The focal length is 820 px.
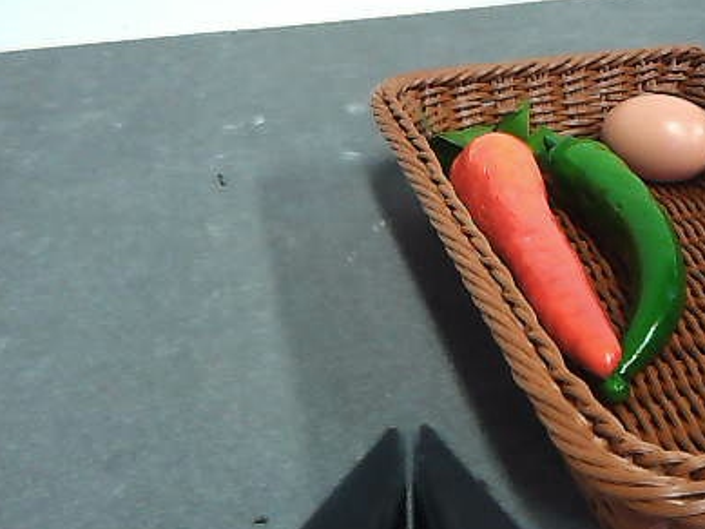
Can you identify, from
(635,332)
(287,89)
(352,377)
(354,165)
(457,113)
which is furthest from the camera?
(287,89)

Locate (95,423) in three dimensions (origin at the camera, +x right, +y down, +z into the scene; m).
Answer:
(-0.095, 0.059, 0.316)

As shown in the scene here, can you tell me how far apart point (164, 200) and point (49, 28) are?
12.71 inches

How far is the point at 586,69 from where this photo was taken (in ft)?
1.437

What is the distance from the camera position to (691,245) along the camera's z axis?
1.211ft

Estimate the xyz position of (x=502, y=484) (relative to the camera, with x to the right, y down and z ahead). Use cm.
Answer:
(5.1, 7.4, 27.6)

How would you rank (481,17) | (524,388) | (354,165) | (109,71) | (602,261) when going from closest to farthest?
(524,388)
(602,261)
(354,165)
(109,71)
(481,17)

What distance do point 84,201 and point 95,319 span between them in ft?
0.390

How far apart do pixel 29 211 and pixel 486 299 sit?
30.1cm

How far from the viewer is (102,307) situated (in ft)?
1.249

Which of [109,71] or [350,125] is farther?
[109,71]

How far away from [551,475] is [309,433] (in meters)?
0.088

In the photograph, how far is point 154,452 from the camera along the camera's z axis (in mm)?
301

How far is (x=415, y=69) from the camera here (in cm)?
62.6

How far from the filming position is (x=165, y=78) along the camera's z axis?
63.3cm

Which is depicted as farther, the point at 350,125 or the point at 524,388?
the point at 350,125

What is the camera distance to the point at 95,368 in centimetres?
34.4

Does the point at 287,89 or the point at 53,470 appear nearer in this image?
the point at 53,470

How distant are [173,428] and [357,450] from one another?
7.0 centimetres

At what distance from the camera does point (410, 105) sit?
41.6 centimetres

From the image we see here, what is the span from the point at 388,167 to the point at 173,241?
5.30 inches

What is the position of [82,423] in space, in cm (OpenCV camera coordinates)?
(-10.0, 5.9, 31.7)

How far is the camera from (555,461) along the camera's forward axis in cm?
28.2
